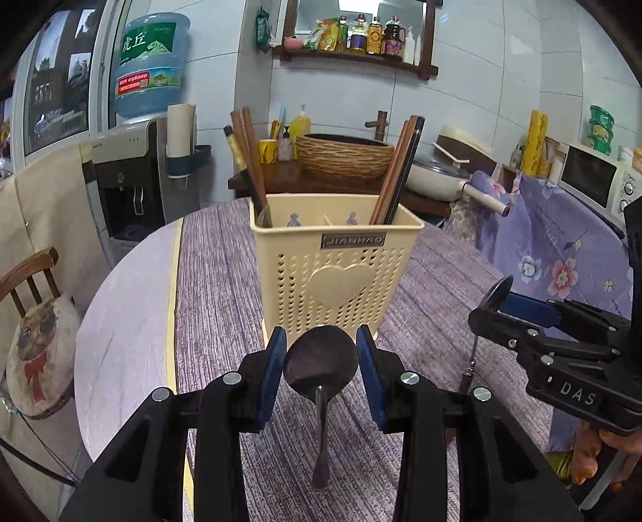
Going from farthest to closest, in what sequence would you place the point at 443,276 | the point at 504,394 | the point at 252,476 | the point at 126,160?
the point at 126,160, the point at 443,276, the point at 504,394, the point at 252,476

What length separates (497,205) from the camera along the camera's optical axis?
23.88 inches

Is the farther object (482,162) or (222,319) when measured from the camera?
(482,162)

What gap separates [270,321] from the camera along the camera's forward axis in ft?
0.720

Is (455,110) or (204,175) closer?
(204,175)

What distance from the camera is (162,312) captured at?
0.274 metres

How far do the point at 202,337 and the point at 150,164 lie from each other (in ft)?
1.974

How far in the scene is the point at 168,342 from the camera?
241mm

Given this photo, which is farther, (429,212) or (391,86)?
(391,86)

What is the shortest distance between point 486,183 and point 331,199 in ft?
2.553

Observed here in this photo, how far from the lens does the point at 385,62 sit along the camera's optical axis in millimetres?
778

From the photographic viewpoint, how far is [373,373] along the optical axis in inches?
3.28

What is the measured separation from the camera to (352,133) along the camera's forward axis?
105.4 cm

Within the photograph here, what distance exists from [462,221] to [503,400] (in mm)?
718

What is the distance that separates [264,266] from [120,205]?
846mm

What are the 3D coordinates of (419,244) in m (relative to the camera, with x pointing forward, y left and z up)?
(0.500, -0.211, 0.055)

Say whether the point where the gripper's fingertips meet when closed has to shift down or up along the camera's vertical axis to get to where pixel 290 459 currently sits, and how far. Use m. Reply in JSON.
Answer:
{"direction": "down", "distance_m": 0.127}

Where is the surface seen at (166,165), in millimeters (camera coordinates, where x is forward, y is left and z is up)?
(600, 478, 322)

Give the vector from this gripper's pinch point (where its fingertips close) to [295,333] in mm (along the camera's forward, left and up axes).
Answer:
(108, 26, -28)

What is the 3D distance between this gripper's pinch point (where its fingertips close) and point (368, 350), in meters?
0.039

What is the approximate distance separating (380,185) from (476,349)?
70.2 centimetres

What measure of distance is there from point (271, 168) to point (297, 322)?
0.851m

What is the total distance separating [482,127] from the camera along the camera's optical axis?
0.922 metres

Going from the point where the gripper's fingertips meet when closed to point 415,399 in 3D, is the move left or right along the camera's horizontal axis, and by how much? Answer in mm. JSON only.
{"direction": "right", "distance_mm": 29}

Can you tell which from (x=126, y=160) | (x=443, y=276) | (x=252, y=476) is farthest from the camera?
(x=126, y=160)

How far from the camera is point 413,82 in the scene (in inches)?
33.83

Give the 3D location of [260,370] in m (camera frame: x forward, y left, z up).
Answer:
(0.085, 0.023, -0.037)
